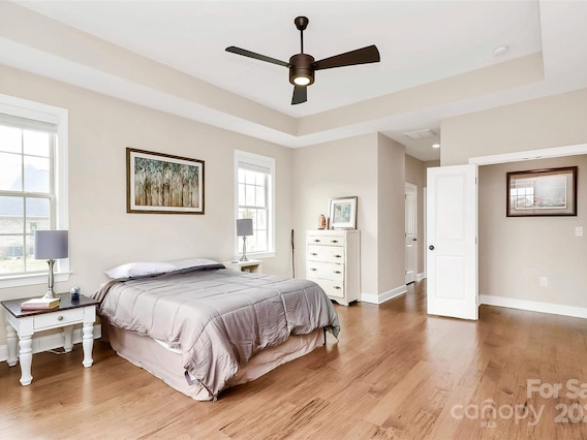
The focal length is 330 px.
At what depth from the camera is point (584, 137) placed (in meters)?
3.53

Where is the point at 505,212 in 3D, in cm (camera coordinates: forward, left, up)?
(466, -304, 11)

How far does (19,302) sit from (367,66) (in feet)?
13.4

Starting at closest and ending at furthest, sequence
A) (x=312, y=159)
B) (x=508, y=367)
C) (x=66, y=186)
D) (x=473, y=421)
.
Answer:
(x=473, y=421), (x=508, y=367), (x=66, y=186), (x=312, y=159)

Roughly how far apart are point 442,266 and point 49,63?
15.7ft

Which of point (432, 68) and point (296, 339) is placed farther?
point (432, 68)

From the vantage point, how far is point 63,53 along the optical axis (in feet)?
9.70

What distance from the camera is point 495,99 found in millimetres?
3806

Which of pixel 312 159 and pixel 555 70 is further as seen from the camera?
pixel 312 159

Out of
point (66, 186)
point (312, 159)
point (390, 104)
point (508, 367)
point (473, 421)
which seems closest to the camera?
point (473, 421)

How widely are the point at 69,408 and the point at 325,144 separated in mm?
4804

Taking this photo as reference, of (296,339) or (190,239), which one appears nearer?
(296,339)

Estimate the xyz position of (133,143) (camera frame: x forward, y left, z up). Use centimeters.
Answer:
(399, 188, 91)

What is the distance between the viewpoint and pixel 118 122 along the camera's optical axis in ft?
12.6

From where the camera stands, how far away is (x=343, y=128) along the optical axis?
16.2ft

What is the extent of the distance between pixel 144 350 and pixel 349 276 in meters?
3.04

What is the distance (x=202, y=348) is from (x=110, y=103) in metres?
2.98

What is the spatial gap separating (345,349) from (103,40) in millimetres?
3759

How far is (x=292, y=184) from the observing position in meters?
6.19

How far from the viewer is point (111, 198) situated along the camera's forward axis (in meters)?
3.78

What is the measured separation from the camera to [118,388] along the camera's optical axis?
8.36 ft

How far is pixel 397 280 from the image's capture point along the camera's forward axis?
5.66 metres

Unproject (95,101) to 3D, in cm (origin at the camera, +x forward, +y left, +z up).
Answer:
(365, 213, 128)
